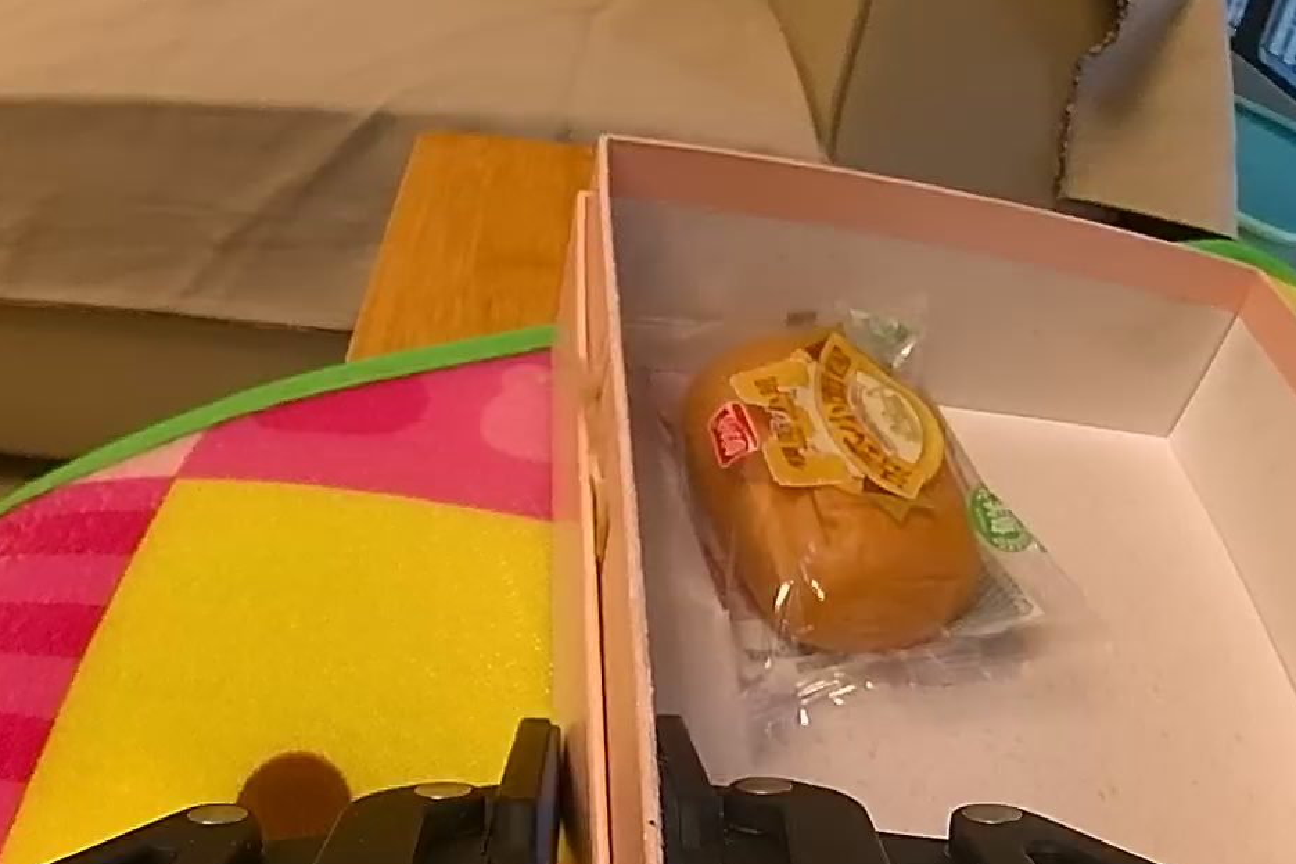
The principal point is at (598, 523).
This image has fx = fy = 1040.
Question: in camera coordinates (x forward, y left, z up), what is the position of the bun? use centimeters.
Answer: (19.2, -4.8, -1.4)

